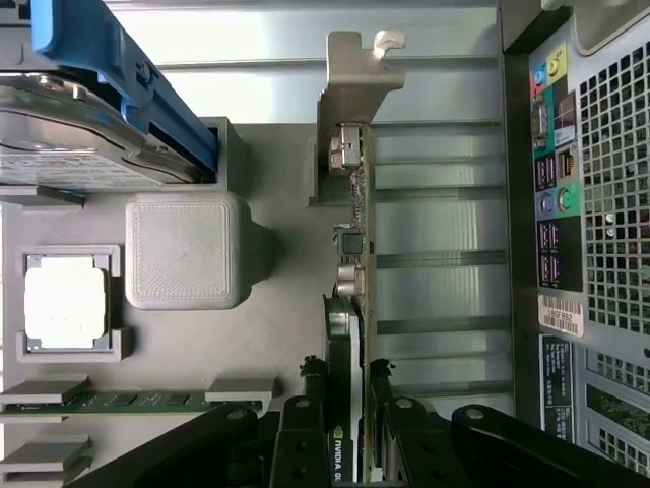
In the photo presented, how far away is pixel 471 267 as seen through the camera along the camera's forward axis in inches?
9.52

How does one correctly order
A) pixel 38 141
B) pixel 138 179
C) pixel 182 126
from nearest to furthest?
pixel 38 141 → pixel 182 126 → pixel 138 179

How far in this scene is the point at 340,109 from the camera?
0.13m

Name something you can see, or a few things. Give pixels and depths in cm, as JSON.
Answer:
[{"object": "gpu", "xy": [350, 255], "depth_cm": 15.7}]

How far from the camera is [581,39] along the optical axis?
0.608 ft

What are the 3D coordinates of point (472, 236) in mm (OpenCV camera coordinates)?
(90, -8, 242)

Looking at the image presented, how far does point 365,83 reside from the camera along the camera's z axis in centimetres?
11.7

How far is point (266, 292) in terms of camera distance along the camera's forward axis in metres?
0.24

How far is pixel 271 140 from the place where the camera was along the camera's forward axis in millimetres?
237

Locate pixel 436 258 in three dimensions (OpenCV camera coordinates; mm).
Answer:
(68, 6, 242)

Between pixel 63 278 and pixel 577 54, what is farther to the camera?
pixel 63 278

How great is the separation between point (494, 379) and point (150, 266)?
21.9 centimetres

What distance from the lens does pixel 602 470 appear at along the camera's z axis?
7.7 centimetres

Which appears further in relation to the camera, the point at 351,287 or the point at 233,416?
the point at 351,287

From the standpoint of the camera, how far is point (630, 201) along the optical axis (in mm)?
160

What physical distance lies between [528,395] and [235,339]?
17.3cm

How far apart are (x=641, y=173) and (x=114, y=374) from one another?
0.917 ft

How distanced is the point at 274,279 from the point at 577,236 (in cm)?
16.0
